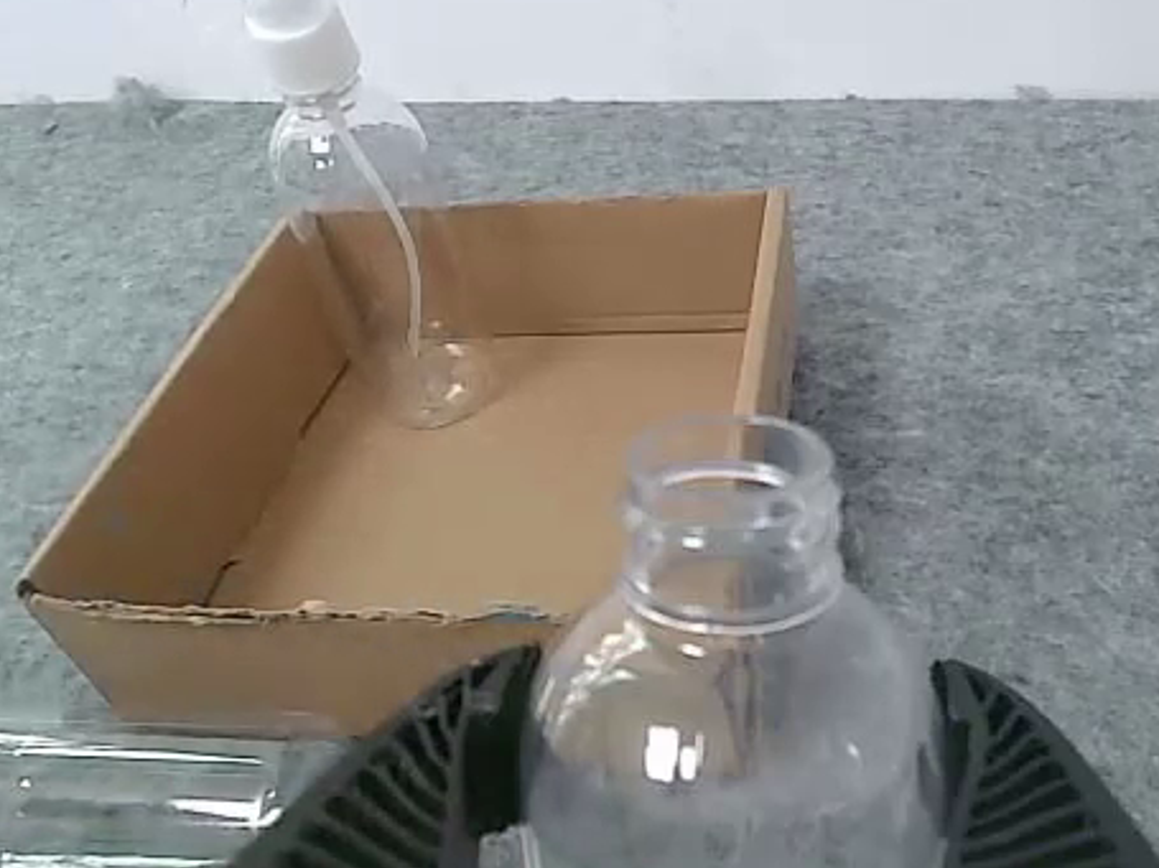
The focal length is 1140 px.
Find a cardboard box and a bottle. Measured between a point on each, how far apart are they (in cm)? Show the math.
Cardboard box: at (271, 551), depth ≈ 31.7 cm
Bottle: at (737, 767), depth ≈ 10.9 cm
Offset in the image plane ≈ 12.3 cm
Depth offset = 31.7 - 10.9 = 20.8 cm
Total distance = √(offset in the image plane² + depth offset²) = √(12.3² + 20.8²) = 24.2 cm
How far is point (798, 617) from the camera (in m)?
0.11
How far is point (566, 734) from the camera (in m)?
0.12
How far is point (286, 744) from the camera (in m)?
0.26
